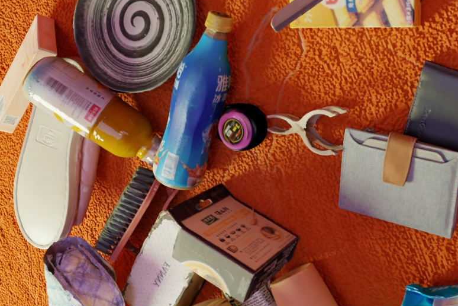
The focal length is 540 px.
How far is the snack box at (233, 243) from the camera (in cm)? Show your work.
Edges: (168, 209), (270, 280)
Physical span parallel to the image plane: about 14.7 cm
Span in the image = sqrt((270 - 168)^2 + (280 - 209)^2) = 124 px
Distance = focal length * physical span / span in the image = 540 * 14.7 / 124 = 64.0 cm
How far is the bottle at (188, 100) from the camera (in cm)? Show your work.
Edges: (222, 13), (172, 188)
Physical span parallel to the image plane: about 22.0 cm
Span in the image = sqrt((222 - 172)^2 + (188 - 13)^2) = 182 px
Distance = focal length * physical span / span in the image = 540 * 22.0 / 182 = 65.3 cm
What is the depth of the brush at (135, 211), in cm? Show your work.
Edges: (152, 173), (97, 251)
Physical span parallel to the image plane: about 12.9 cm
Span in the image = sqrt((152 - 97)^2 + (251 - 173)^2) = 95 px
Distance = focal length * physical span / span in the image = 540 * 12.9 / 95 = 73.3 cm
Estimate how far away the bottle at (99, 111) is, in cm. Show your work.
Edges: (32, 68), (156, 151)
Physical span parallel to the image plane: about 19.4 cm
Span in the image = sqrt((156 - 32)^2 + (151 - 68)^2) = 149 px
Distance = focal length * physical span / span in the image = 540 * 19.4 / 149 = 70.3 cm
